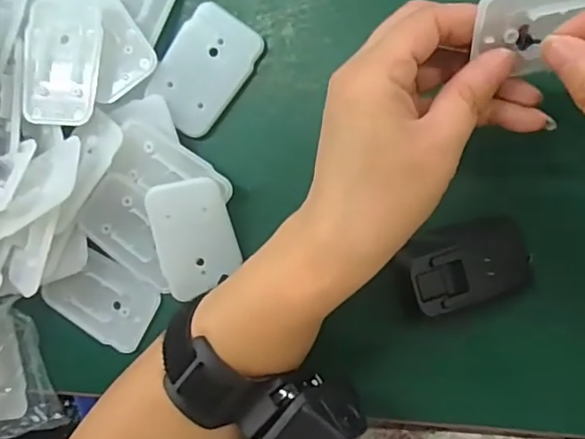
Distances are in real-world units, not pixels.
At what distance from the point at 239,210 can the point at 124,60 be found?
0.340ft

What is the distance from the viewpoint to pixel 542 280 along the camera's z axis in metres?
0.305

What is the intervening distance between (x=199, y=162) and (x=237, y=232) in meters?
0.044

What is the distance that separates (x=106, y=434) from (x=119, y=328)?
7.6 centimetres

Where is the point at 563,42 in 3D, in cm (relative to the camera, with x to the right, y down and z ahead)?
(10.6, -6.9, 21.4)

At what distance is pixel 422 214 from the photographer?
224 mm

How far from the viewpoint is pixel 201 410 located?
25.7cm

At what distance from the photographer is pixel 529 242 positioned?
11.98 inches

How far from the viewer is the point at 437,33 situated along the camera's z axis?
0.221m

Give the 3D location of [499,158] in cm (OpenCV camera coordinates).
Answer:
(11.1, -3.3, 29.7)

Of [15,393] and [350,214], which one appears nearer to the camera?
[350,214]

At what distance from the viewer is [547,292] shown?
0.304 metres

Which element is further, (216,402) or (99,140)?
(99,140)

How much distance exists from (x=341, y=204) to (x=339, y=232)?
1.1cm

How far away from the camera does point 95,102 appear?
1.033ft

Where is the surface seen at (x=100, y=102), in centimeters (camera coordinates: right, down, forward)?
(-10.5, -6.4, 31.6)

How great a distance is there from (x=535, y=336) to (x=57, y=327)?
27.7cm

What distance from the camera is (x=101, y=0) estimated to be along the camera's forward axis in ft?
1.030

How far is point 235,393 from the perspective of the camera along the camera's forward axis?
254 mm

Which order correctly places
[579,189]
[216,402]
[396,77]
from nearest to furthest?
[396,77] → [216,402] → [579,189]

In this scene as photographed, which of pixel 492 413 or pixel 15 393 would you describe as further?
pixel 15 393

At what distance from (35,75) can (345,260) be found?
209 millimetres

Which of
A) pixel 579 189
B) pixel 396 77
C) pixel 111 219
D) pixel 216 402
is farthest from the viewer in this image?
pixel 111 219
